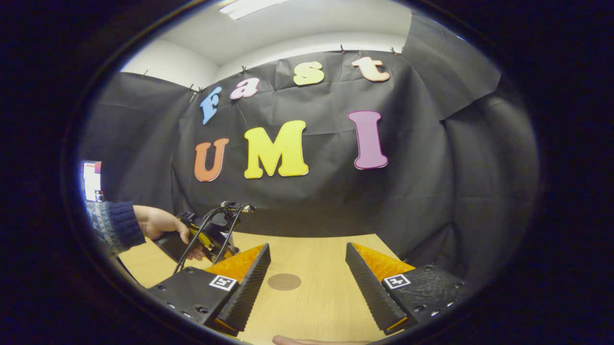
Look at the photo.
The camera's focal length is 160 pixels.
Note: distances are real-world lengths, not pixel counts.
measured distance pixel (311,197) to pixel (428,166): 59 cm.
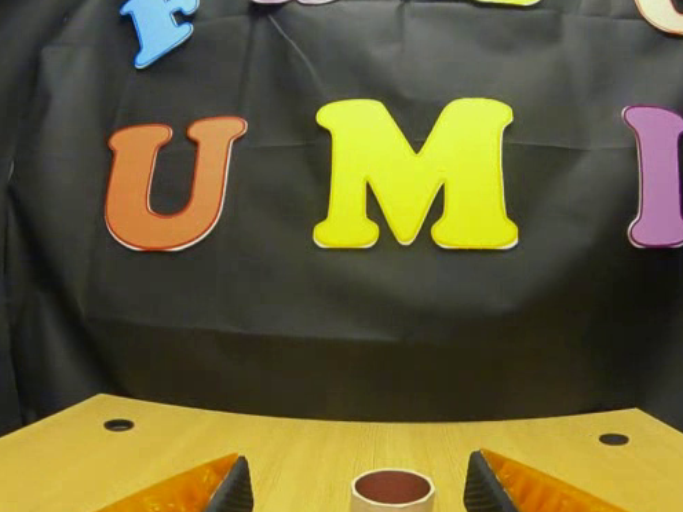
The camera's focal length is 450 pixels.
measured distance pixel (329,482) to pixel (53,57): 111 cm.
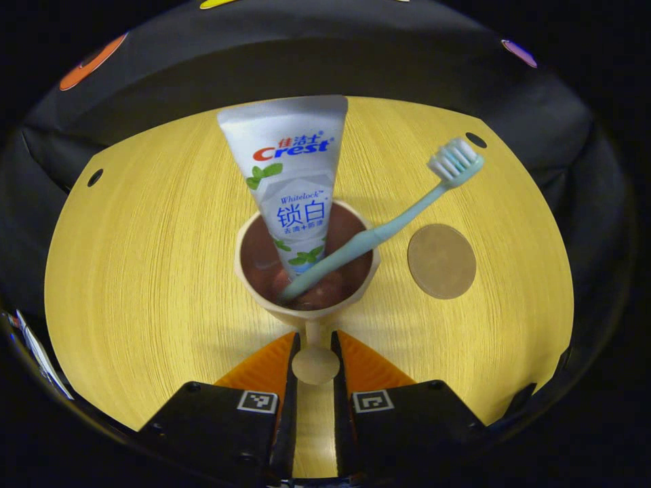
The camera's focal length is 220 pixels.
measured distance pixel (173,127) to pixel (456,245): 61 cm.
